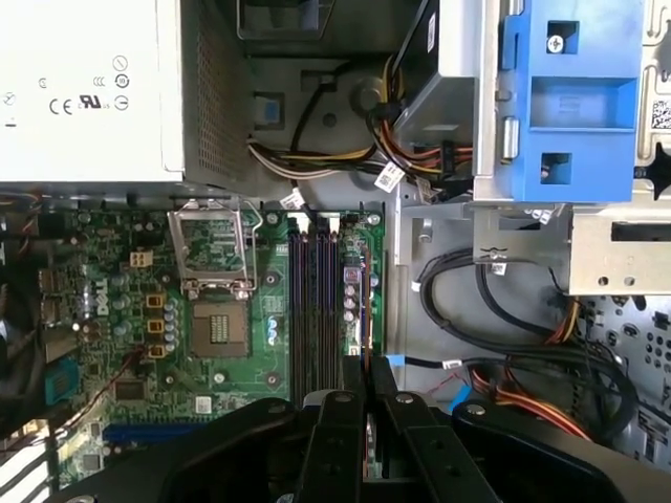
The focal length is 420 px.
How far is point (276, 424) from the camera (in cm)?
10.1
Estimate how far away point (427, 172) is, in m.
0.269
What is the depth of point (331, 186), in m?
0.303
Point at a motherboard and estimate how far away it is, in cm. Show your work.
Position in the image: (180, 345)
Endpoints: (76, 348), (383, 333)
Span in the image = √((383 − 76)² + (348 − 333)²) = 307 px
Real span ≈ 22.5 cm
Depth = focal length × real span / span in the image = 420 × 22.5 / 307 = 30.8 cm
